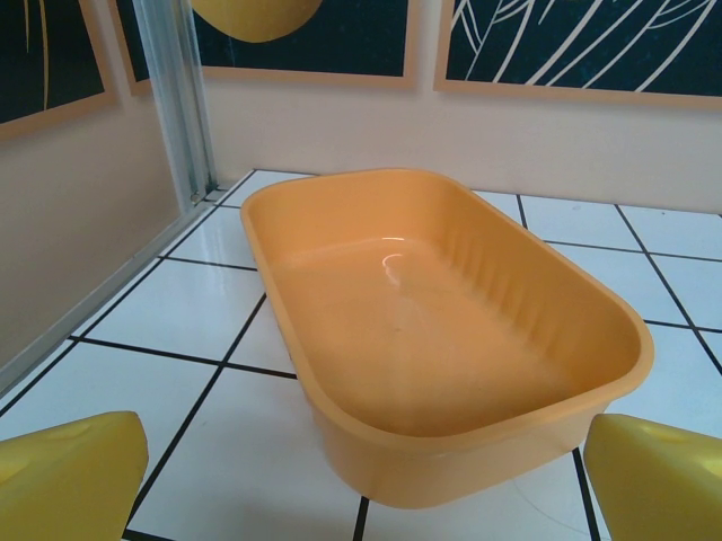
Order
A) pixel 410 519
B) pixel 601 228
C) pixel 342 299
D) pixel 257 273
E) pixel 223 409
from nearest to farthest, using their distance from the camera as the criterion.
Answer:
pixel 410 519, pixel 223 409, pixel 342 299, pixel 257 273, pixel 601 228

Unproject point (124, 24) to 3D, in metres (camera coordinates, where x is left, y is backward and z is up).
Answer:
(0.215, -0.404, 0.228)

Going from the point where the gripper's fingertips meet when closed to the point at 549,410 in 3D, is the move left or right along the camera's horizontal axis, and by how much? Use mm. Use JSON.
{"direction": "right", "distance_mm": 70}

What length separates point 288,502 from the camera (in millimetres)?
199

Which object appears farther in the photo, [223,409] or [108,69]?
[108,69]

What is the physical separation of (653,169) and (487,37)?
21.2cm

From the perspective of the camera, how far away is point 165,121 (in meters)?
0.467

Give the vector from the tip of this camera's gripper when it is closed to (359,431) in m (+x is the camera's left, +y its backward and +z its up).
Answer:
(0.001, -0.063, -0.021)

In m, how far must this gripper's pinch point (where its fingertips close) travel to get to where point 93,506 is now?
0.051

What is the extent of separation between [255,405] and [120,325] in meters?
0.120

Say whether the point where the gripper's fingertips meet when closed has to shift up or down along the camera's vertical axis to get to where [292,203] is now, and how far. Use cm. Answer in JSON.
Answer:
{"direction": "up", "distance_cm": 8.8}

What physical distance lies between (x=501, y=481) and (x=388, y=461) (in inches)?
2.74

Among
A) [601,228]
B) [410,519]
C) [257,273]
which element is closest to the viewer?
[410,519]

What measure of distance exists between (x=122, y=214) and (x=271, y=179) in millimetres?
157

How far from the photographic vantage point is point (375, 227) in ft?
1.241

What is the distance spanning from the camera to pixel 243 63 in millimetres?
463

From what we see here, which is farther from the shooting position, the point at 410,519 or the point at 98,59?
the point at 98,59

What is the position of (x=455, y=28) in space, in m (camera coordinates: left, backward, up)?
(-0.089, -0.409, 0.226)

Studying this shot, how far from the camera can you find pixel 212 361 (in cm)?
27.0

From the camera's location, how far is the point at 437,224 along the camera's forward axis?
365mm

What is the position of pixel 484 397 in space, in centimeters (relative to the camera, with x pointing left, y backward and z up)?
(-6.9, -24.6, -6.9)

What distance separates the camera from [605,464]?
3.44 inches

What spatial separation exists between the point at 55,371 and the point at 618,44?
502 millimetres

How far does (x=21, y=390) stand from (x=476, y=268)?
296mm

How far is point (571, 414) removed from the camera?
0.166 m

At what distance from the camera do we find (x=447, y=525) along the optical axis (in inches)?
7.54

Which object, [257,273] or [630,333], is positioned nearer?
[630,333]
